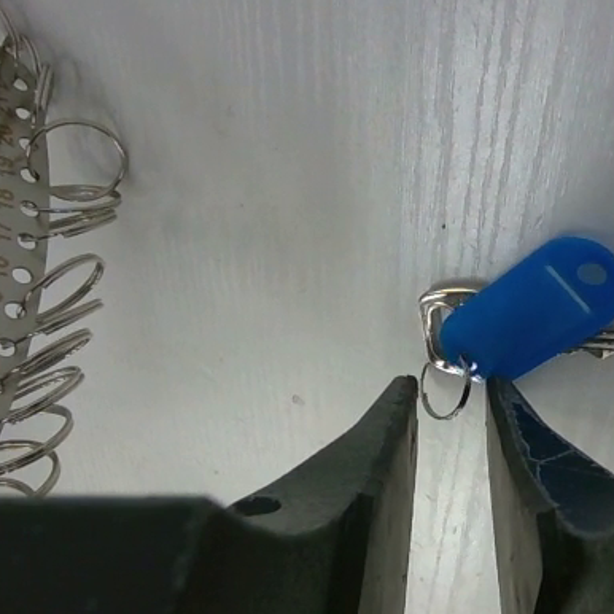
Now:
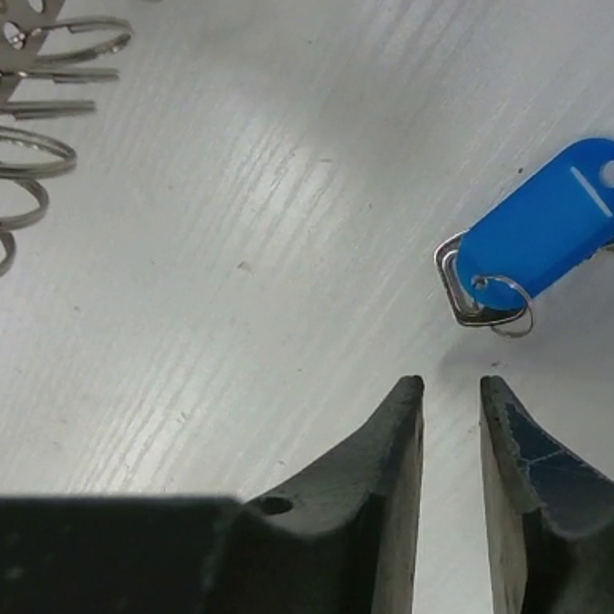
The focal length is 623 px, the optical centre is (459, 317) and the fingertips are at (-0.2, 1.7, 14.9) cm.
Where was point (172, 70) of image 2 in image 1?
[143, 268]
